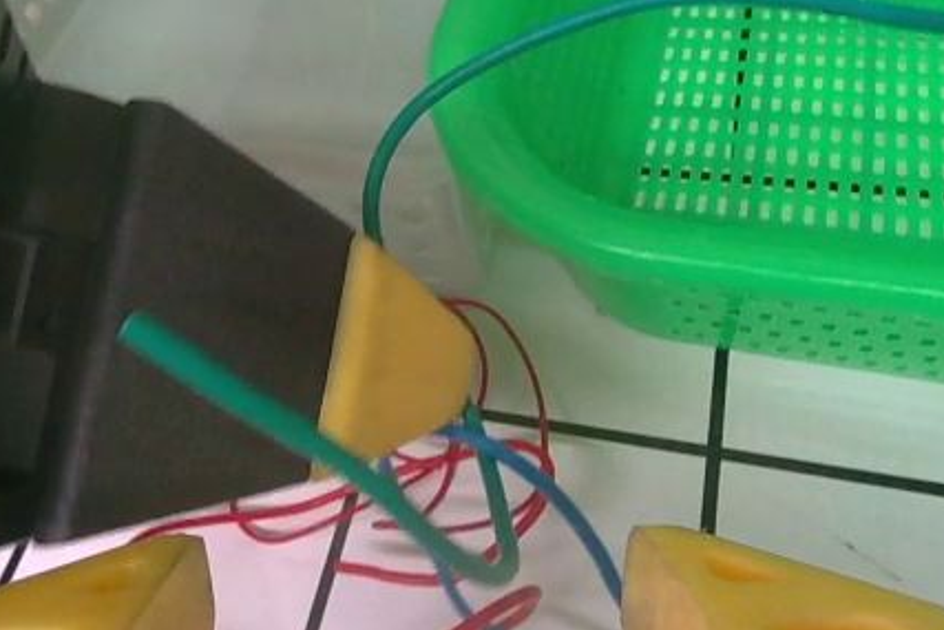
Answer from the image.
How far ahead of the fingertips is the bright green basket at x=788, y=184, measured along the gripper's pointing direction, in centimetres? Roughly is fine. Close to 20 cm.
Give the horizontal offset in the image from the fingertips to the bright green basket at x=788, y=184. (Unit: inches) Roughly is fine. 5 in to the right, roughly.
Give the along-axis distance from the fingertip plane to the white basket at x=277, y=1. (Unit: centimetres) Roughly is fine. About 34 cm along the axis.
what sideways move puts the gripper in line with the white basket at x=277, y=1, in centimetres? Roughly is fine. That's 6 cm to the left.
